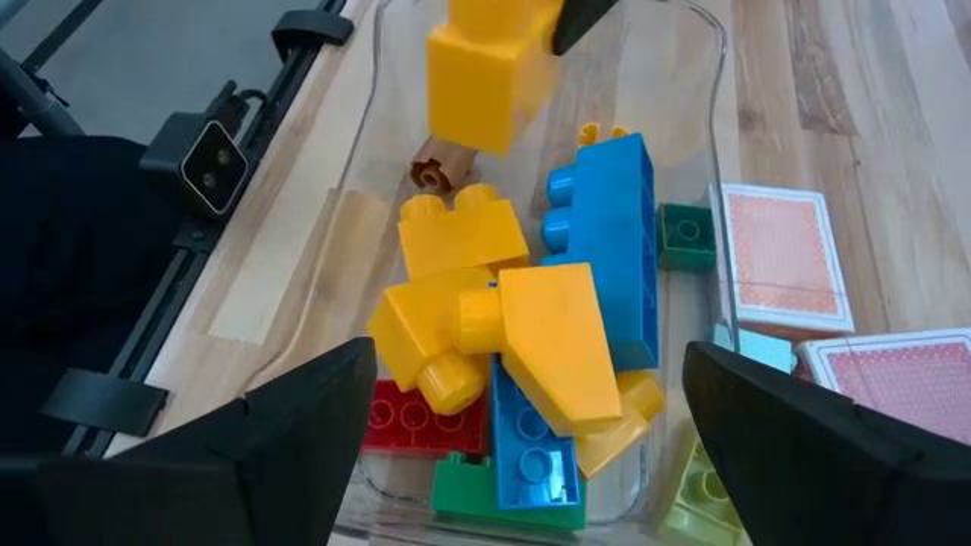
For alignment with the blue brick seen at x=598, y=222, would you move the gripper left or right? right
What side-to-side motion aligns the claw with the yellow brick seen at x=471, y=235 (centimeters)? left: 2
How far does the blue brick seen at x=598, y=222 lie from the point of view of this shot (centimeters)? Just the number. 26
